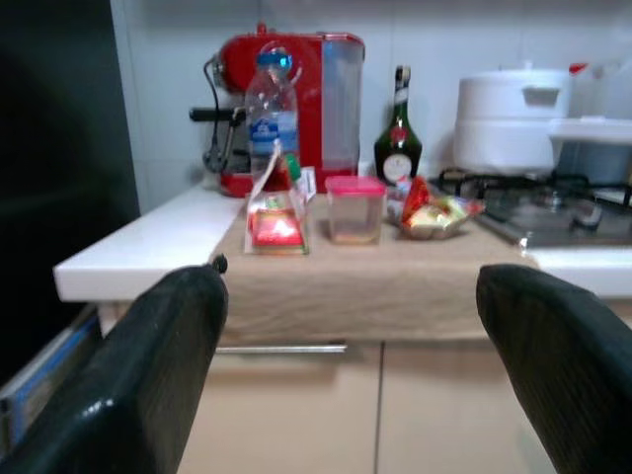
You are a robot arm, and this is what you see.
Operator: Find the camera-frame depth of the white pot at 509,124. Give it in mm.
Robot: About 664 mm.
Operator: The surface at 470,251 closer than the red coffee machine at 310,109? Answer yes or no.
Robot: Yes.
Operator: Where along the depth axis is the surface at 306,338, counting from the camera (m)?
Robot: About 0.407 m.
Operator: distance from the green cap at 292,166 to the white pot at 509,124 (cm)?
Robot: About 43.7 cm.
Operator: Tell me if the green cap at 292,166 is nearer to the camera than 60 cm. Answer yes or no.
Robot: Yes.
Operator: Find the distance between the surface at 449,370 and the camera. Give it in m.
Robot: About 0.448 m.
